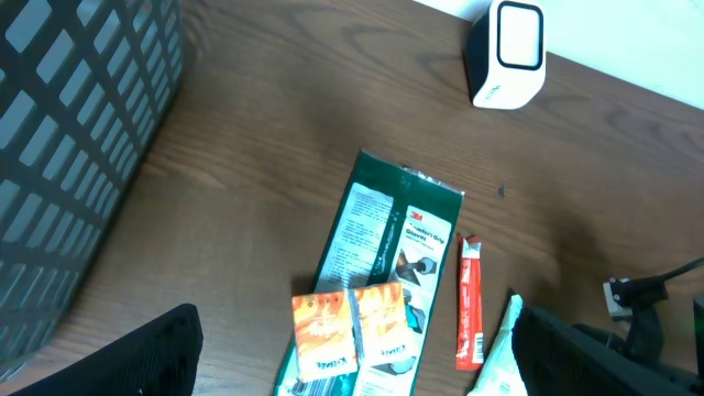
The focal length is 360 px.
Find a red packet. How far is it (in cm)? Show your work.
Pixel: (470, 331)
Edge pixels: (470, 237), (470, 370)
Apparent size = 370 - 237 = 133 px
Physical size ≈ 14.9 cm
Distance = focal length × physical size / apparent size = 360 × 14.9 / 133 = 40.3 cm
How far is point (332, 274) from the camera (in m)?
0.379
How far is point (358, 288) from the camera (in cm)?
35.0
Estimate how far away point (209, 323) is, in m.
0.344
